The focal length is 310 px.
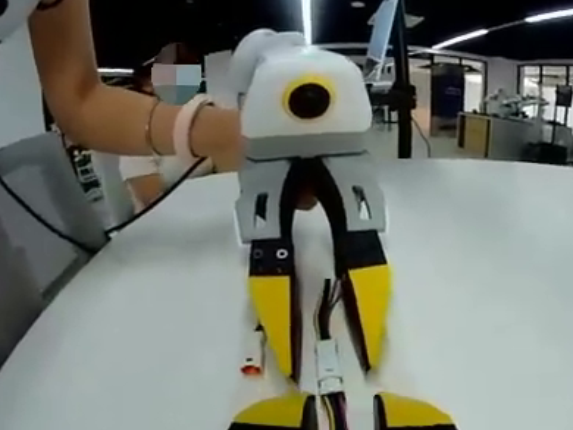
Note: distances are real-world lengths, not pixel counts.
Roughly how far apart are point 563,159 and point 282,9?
489.0cm

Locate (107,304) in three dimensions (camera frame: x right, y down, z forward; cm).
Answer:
(-14.8, 6.5, 21.4)

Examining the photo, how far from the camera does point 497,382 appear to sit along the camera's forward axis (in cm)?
10.4

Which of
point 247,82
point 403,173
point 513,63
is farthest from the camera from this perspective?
point 513,63

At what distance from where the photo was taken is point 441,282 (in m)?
0.189

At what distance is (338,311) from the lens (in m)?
0.176

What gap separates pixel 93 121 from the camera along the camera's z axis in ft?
1.003

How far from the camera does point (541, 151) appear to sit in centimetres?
339.5

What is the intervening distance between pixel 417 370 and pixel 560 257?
0.633 feet

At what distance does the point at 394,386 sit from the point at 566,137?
18.805 ft

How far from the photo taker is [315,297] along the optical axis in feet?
0.633

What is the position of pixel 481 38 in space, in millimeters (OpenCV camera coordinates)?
(3548, -3698, 4515)

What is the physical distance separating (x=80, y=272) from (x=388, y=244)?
0.315 meters

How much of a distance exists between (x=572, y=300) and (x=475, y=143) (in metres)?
5.101

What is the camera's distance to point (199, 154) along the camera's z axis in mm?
274

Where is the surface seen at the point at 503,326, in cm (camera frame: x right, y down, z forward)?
(12.3, 6.1, 13.7)

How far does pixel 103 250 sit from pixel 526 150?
540.1 cm

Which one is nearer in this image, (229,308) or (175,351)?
(175,351)

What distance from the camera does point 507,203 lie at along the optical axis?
32.4 cm

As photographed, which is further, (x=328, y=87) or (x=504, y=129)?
(x=504, y=129)

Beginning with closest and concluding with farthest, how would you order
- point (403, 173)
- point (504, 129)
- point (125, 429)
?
point (125, 429)
point (403, 173)
point (504, 129)

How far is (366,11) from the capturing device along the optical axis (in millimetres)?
4404
